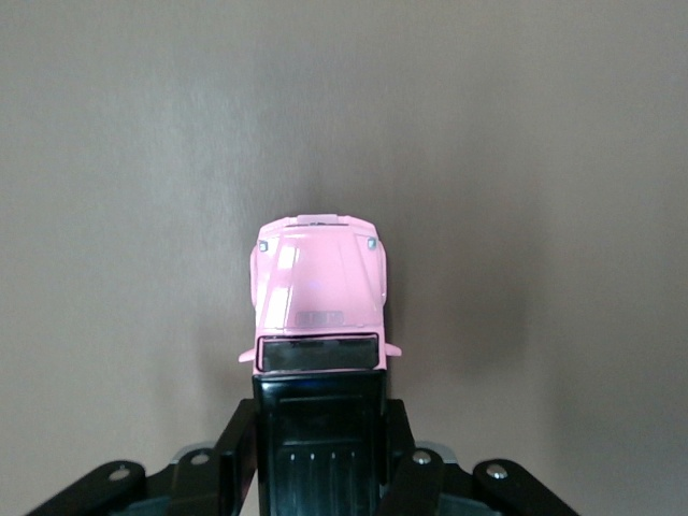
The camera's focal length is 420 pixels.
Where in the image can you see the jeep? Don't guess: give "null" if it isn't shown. <317, 290>
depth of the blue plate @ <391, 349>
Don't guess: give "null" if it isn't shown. null
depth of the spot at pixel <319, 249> 14.3 cm
